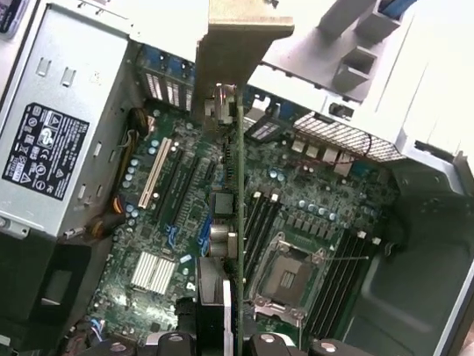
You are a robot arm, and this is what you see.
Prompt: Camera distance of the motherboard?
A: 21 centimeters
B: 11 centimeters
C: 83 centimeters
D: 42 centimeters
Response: D

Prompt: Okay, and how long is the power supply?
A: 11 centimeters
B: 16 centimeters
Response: B

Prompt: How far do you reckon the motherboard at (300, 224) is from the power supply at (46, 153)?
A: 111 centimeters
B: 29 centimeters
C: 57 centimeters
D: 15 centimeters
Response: B

